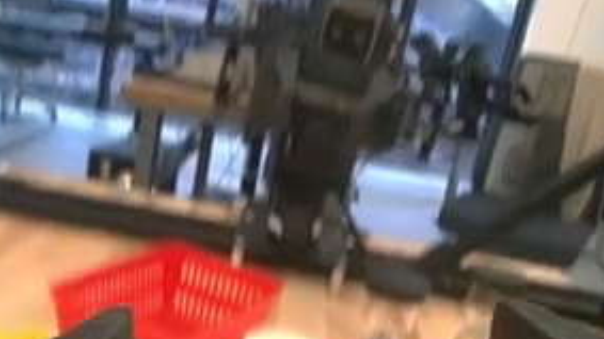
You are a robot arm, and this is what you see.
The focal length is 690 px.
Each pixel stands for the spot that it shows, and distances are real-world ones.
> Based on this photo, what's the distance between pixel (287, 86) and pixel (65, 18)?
446 cm.
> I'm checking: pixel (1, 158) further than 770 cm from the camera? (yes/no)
No.
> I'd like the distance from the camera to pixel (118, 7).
458 cm.
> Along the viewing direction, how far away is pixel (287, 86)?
54 cm.
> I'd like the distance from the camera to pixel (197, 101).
199 cm.
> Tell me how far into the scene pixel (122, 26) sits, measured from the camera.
461 cm.
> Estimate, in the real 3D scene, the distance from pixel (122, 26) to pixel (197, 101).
287 cm.
